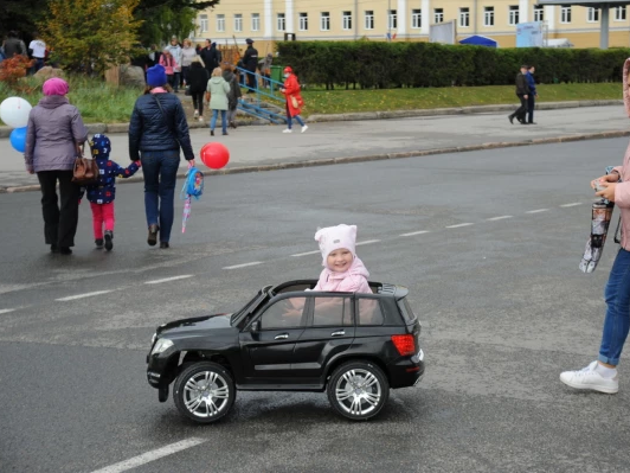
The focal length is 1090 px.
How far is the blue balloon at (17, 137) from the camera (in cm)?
1271.1
